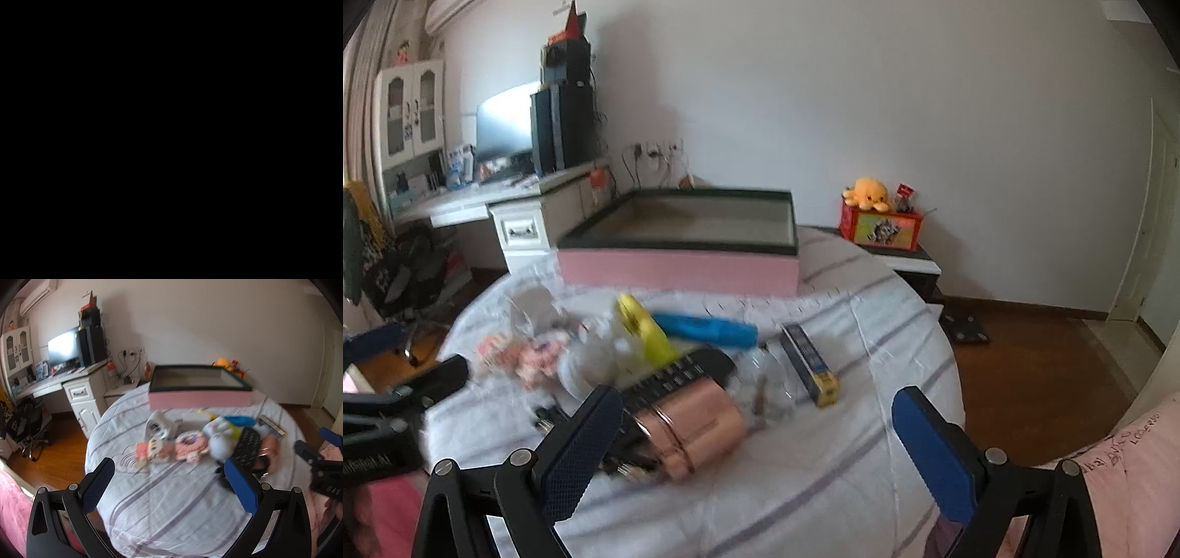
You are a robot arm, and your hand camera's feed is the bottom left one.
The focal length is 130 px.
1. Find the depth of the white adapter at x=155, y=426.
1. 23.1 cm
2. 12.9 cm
1. 23.1 cm
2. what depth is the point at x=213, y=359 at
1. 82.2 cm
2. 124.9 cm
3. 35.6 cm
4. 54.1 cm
2. 124.9 cm
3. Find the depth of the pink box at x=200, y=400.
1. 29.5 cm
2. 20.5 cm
1. 29.5 cm
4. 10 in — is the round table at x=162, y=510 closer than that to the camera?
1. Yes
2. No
1. Yes
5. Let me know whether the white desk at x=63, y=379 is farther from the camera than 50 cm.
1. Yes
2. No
1. Yes
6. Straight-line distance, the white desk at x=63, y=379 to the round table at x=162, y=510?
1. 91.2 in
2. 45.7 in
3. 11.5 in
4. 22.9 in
2. 45.7 in
